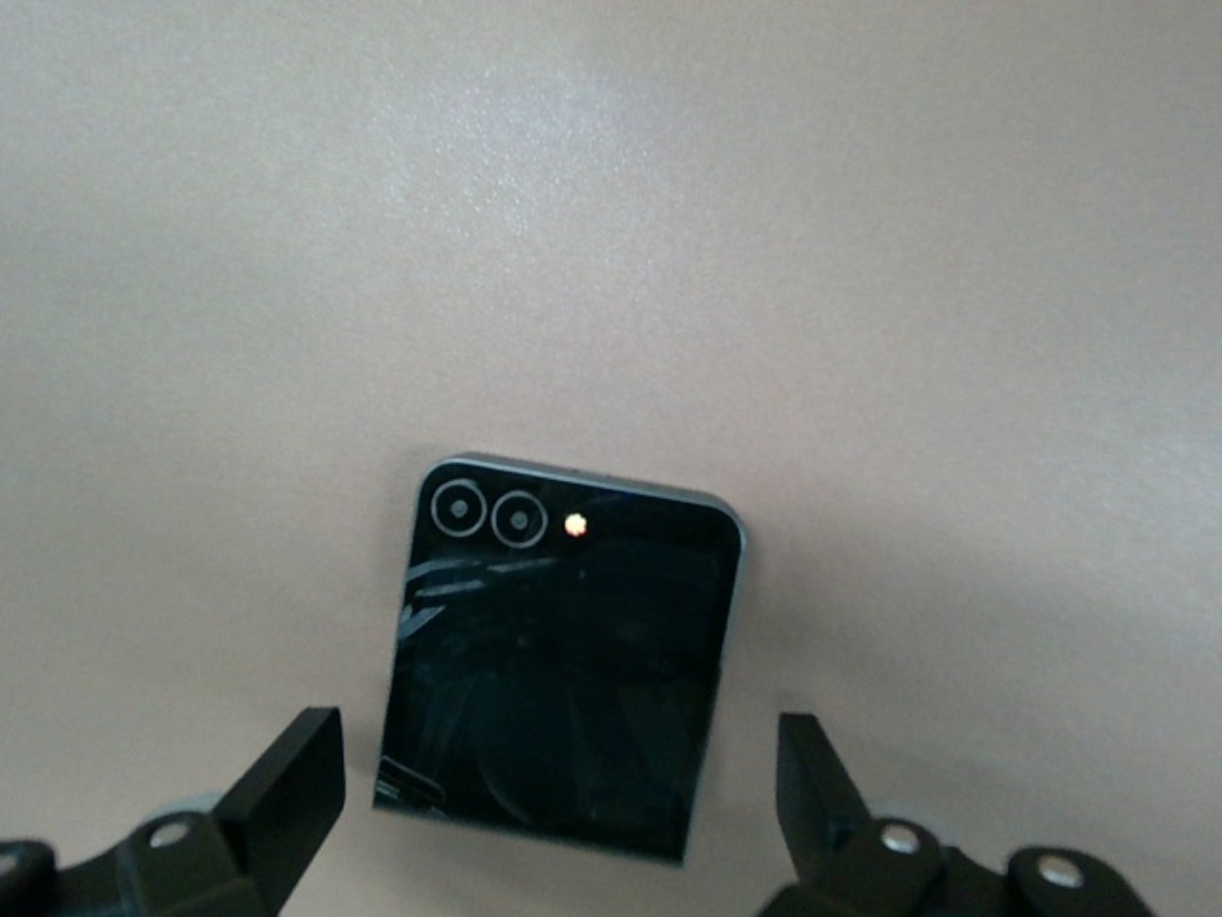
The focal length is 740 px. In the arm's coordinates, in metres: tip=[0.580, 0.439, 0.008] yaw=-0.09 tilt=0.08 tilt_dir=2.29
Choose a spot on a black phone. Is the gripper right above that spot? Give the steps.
Black phone: at (569, 593)
Spot straight below the gripper: (567, 727)
Offset right in the image ≈ 0.001 m
Offset up in the image ≈ 0.031 m
Image right, in the arm's axes = (cos(yaw), sin(yaw)) = (cos(-0.09), sin(-0.09)) = (0.996, -0.090)
Image up, in the arm's axes = (-sin(yaw), cos(yaw)) = (0.090, 0.996)
Move = offset right × image right + offset up × image up = 0.001 × (0.996, -0.090) + 0.031 × (0.090, 0.996) = (0.004, 0.031) m
New position = tip + move = (0.580, 0.439) + (0.004, 0.031) = (0.584, 0.470) m
Distance to move = √(0.004² + 0.031²) = 0.031 m
Lined up (within 0.02 m)? 0.031 ≥ 0.02, so no
